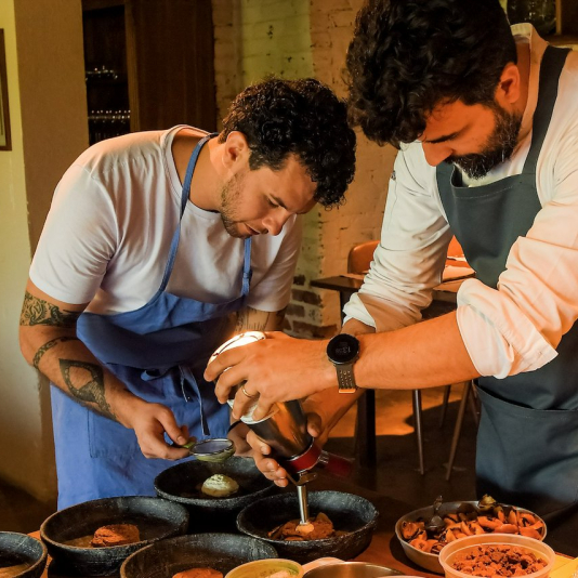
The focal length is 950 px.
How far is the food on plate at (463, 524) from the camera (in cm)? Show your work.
Opposite edges: (402, 540), (543, 521)
True size ≈ 23.4 cm
Apparent size = √((543 − 402)² + (540 − 521)²) = 142 px
Distance from the camera = focal length × true size / apparent size = 950 × 23.4 / 142 = 156.5 cm
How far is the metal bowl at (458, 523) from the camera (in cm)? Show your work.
Opposite edges: (406, 555), (534, 513)
True size ≈ 21.2 cm
Apparent size = √((534 − 406)² + (555 − 513)²) = 135 px
Distance from the camera = focal length × true size / apparent size = 950 × 21.2 / 135 = 149.2 cm
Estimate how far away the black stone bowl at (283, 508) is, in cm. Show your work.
Opposite edges: (236, 527), (377, 520)
True size ≈ 25.0 cm
Apparent size = √((377 − 236)² + (527 − 520)²) = 141 px
Distance from the camera = focal length × true size / apparent size = 950 × 25.0 / 141 = 168.4 cm
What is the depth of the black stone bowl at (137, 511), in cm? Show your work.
Opposite edges: (48, 553), (188, 513)
True size ≈ 25.4 cm
Apparent size = √((188 − 48)² + (553 − 513)²) = 146 px
Distance from the camera = focal length × true size / apparent size = 950 × 25.4 / 146 = 165.3 cm
